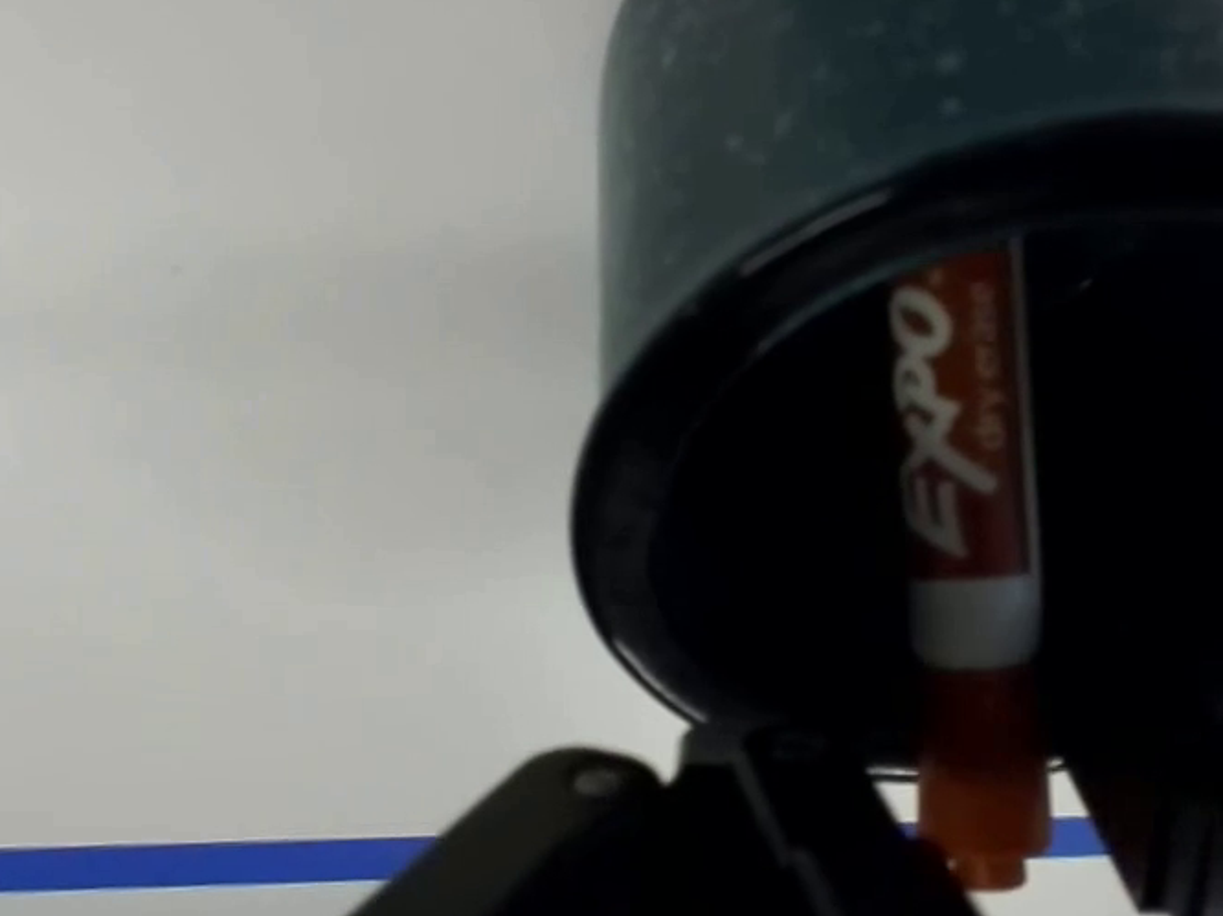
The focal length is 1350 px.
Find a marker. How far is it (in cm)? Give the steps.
Pixel: (957, 305)
Edges: (909, 572), (1036, 564)
Apparent span = √((1036 − 909)² + (572 − 564)²) = 127 px
Actual span ≈ 1.5 cm
Distance = focal length × actual span / apparent span = 1350 × 1.5 / 127 = 15.9 cm
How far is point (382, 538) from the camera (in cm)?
27.4
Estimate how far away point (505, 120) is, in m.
0.205
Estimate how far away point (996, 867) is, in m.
0.167
